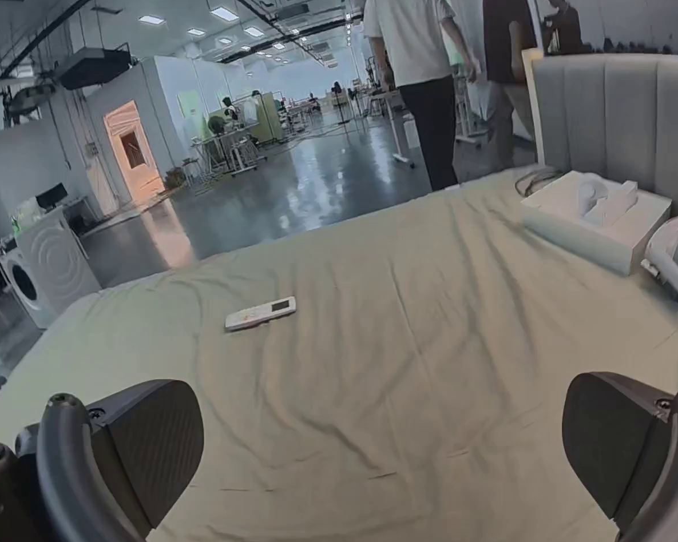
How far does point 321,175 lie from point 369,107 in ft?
11.078

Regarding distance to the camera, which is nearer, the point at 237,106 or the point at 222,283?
the point at 222,283

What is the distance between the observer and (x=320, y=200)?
2.980 m

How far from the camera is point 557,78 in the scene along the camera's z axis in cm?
64.2

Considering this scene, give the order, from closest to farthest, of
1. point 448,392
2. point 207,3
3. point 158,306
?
point 448,392
point 158,306
point 207,3

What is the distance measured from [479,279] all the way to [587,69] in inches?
23.30

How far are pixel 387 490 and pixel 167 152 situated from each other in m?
7.511

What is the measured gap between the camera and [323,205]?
9.281ft

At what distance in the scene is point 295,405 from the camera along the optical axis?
0.461 meters

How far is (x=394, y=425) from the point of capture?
1.271 ft

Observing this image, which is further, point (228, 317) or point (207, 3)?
point (207, 3)

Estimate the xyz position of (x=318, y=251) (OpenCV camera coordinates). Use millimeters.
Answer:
(-55, -50, 865)

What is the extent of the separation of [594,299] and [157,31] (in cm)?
843.5

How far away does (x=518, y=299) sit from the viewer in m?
0.487

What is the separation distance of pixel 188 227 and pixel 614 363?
3.997 metres

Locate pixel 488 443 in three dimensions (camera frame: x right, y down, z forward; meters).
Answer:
(0.165, 0.207, 0.321)

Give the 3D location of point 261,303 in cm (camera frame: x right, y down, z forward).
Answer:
(-17.5, 7.6, 72.8)

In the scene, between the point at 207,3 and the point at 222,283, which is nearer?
the point at 222,283

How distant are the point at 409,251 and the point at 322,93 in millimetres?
6615

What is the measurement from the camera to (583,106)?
0.587 m

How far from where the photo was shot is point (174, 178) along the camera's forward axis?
20.428 ft

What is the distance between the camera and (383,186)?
278.0 centimetres

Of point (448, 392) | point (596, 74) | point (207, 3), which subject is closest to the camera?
point (448, 392)
